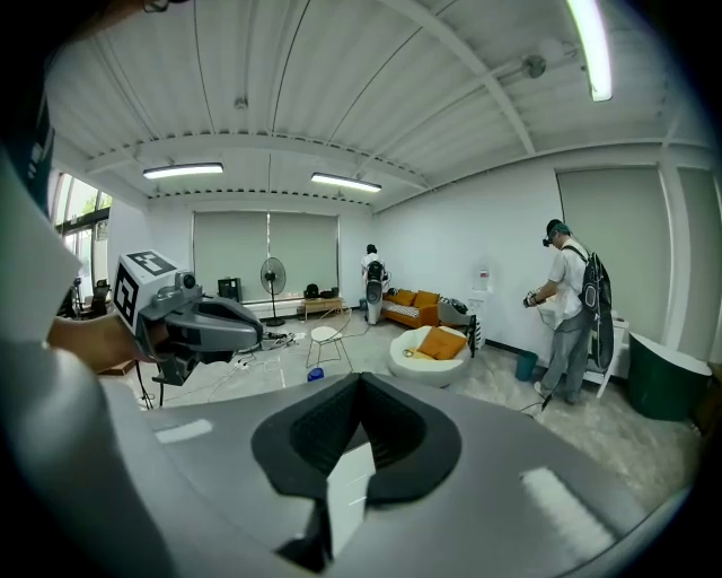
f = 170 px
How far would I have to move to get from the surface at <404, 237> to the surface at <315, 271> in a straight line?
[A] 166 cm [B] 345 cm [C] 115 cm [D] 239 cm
[D]
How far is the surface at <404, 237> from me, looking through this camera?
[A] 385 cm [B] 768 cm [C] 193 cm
[A]
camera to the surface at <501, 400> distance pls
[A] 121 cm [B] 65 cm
[A]
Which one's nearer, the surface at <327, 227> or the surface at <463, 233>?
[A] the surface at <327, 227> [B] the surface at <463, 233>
[B]
